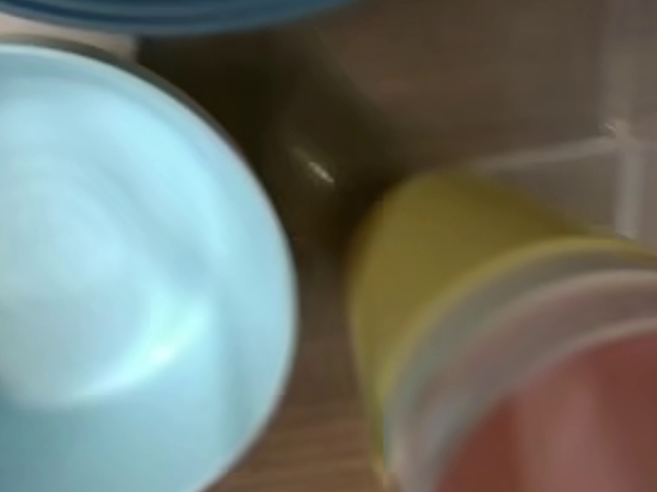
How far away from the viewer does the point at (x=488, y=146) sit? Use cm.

Around 24.4cm.

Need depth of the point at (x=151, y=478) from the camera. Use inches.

I'd estimate 8.5in.

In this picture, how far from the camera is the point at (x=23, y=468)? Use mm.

216mm.

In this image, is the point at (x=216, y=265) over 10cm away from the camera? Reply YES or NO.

YES

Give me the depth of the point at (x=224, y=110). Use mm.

Depth: 225mm.

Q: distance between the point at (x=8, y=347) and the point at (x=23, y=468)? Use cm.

The distance is about 4.0cm.

